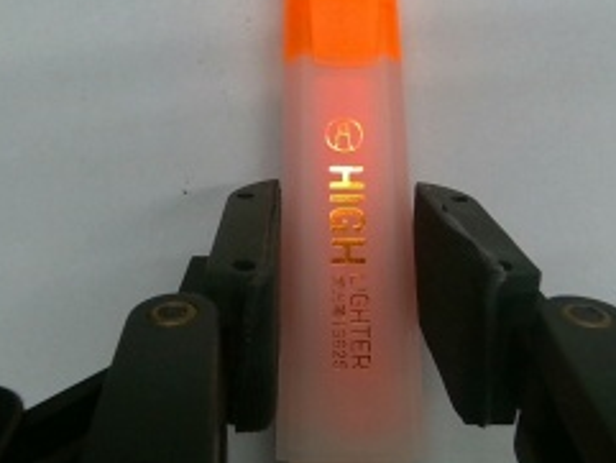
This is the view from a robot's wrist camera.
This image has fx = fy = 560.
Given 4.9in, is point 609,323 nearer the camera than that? yes
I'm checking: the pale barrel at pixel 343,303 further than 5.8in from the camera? no
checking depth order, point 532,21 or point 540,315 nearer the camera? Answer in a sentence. Depth-wise, of point 532,21 and point 540,315, the nearer is point 540,315.
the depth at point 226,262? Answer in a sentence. In this image, the depth of point 226,262 is roughly 3.1in.
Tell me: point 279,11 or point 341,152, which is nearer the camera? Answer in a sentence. Between point 341,152 and point 279,11, the nearer to the camera turns out to be point 341,152.
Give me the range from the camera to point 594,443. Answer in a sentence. Point 594,443 has a depth from the camera of 2.2in.
